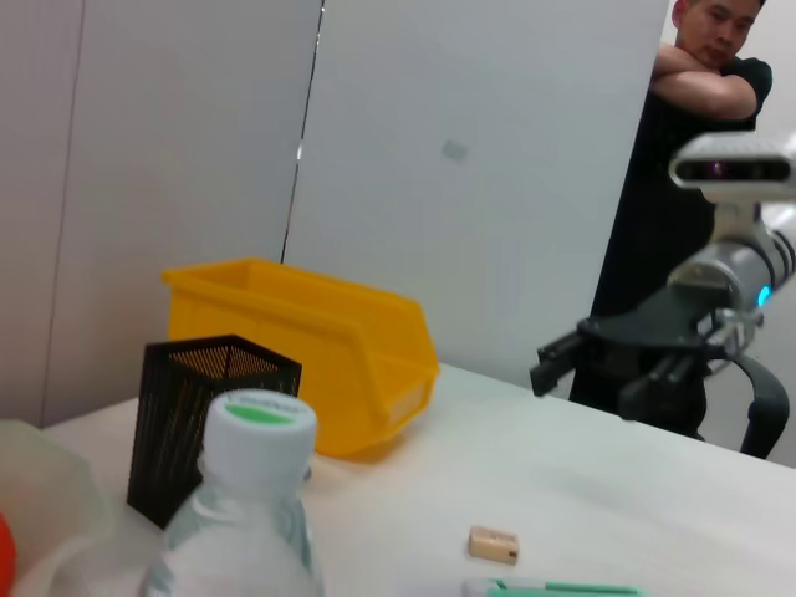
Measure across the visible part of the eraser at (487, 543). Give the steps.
True size ≈ 3.3 cm
Endpoints: (467, 539), (517, 550)
Apparent size = √((517 − 467)² + (550 − 539)²) = 51 px
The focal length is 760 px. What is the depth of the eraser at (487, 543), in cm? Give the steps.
Depth = focal length × true size ÷ apparent size = 760 × 3.3 ÷ 51 = 49.2 cm
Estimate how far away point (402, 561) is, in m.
0.485
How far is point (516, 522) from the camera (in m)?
0.565
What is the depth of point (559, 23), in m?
0.854
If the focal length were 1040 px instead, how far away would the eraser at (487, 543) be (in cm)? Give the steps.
Depth = focal length × true size ÷ apparent size = 1040 × 3.3 ÷ 51 = 67.3 cm
